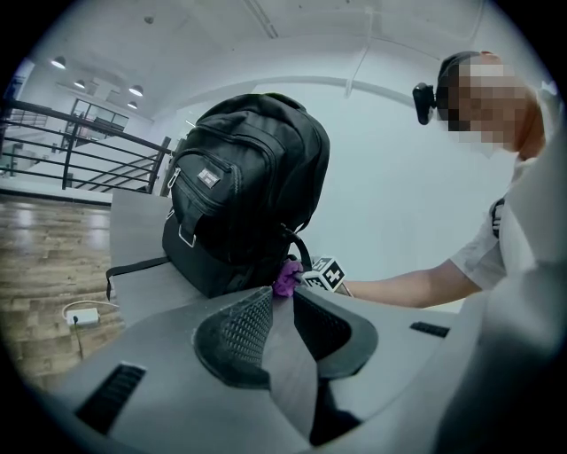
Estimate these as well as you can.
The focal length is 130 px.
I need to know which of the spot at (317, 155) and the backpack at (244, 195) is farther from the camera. the spot at (317, 155)
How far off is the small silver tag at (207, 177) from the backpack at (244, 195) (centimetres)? around 9.4 centimetres
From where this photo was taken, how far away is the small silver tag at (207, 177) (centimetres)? around 21.2 centimetres
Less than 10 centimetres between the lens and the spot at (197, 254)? no
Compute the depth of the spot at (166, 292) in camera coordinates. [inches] around 9.2 inches
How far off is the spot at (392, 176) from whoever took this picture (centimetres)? around 61.4 centimetres
